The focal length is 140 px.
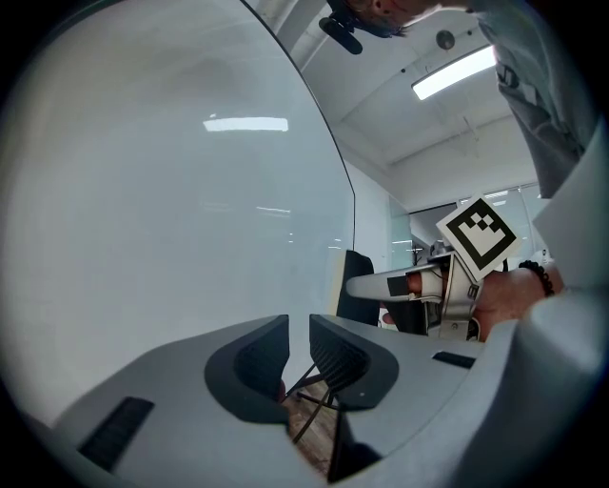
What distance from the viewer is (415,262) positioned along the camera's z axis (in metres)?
2.450

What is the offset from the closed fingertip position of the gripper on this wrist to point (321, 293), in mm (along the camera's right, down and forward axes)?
(46, 102, 330)

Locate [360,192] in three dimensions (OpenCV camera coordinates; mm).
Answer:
(697, -649, 1659)

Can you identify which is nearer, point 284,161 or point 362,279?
point 362,279

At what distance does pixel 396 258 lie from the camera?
6.538 ft

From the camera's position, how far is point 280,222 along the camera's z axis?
0.254 m

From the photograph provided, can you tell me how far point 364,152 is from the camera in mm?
2160

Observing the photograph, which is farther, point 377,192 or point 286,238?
point 377,192

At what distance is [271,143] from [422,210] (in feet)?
10.045

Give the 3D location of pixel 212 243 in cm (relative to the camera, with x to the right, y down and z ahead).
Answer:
(-10.2, -0.1, 14.5)

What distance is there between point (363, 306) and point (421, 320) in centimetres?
8.1

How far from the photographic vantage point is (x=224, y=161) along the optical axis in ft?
0.487

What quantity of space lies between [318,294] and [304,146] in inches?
16.61

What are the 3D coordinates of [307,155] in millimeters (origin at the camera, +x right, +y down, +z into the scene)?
(10, -235, 345)

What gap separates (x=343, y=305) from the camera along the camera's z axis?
0.573 ft

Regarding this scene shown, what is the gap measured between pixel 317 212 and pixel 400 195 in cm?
298.9

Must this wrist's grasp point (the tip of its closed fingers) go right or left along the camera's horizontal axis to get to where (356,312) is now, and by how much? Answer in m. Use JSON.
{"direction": "right", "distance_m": 0.063}

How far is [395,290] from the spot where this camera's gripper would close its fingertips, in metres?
0.089

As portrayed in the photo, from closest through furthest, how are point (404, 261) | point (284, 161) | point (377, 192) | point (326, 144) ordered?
point (284, 161) < point (326, 144) < point (377, 192) < point (404, 261)

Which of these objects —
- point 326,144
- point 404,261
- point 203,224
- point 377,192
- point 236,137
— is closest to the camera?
point 203,224

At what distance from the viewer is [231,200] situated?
0.164 metres

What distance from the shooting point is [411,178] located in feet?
7.576

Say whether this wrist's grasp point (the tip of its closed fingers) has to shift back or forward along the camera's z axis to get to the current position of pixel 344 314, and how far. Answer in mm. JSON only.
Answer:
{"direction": "forward", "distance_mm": 64}

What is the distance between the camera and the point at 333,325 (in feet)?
0.271

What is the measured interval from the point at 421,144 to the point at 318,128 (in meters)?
2.917

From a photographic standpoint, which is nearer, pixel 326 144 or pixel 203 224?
pixel 203 224

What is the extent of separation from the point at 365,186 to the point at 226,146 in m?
1.969
